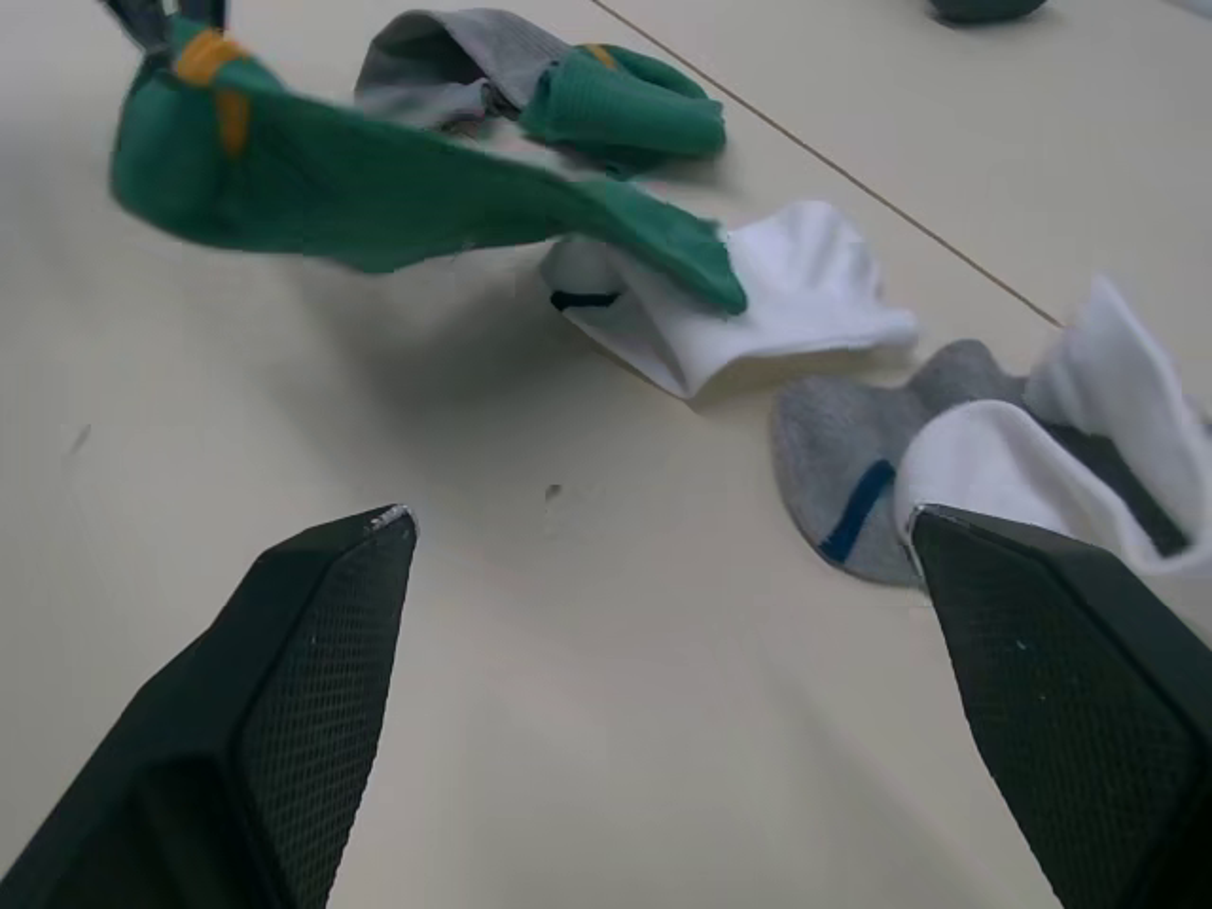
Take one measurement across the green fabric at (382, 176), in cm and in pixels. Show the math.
Physical span ≈ 19.4 cm
Endpoints: (118, 134), (716, 231)
Span in the image = √((716 − 118)² + (231 − 134)²) = 606 px
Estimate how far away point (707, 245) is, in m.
0.275
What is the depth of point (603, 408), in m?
0.259
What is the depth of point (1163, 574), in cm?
19.2
